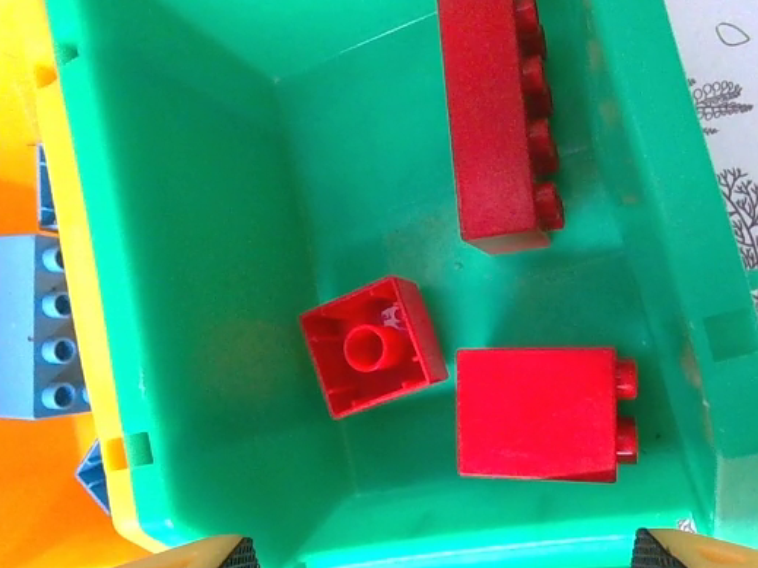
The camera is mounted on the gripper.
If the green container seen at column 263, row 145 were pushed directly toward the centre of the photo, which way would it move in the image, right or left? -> right
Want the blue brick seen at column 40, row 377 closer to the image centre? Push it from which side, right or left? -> left
